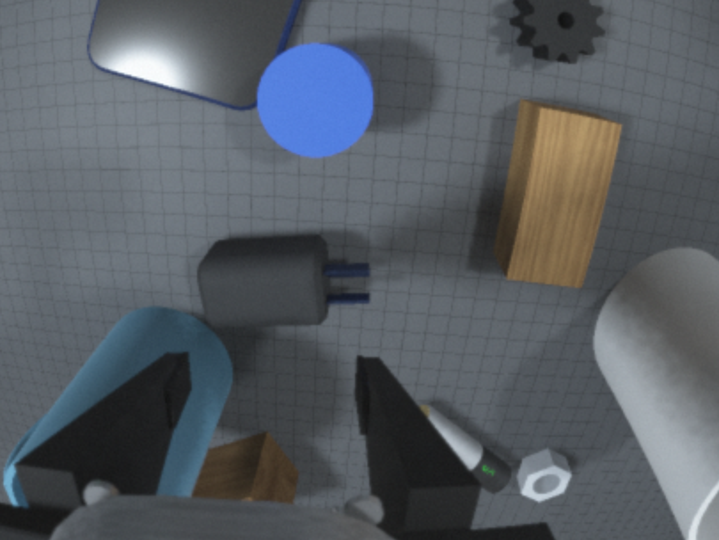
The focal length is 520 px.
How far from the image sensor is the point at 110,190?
0.674 ft

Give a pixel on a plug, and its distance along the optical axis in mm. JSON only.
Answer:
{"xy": [272, 281], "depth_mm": 186}

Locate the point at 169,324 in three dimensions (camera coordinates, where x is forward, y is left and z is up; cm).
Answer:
(21.8, 8.4, -2.4)

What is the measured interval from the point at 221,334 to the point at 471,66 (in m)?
0.159

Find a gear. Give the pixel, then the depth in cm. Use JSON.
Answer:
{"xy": [545, 20], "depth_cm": 15.5}

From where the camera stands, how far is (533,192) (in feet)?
0.575

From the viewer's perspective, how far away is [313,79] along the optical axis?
0.146 m

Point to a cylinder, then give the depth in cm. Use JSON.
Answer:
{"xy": [316, 98], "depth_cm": 14.9}

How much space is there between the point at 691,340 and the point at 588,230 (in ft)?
0.185

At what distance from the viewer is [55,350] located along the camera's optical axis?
0.243 m

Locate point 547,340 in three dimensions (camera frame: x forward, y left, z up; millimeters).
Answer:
(231, -88, -32)

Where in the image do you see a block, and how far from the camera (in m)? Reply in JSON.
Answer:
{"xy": [554, 192], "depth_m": 0.175}

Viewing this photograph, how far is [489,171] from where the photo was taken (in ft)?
0.652

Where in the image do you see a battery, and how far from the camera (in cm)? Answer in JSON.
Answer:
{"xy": [471, 453], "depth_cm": 24.1}

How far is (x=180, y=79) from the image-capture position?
178 mm

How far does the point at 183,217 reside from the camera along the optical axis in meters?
0.210

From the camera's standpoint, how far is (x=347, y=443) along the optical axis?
261 mm

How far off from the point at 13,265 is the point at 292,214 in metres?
0.149
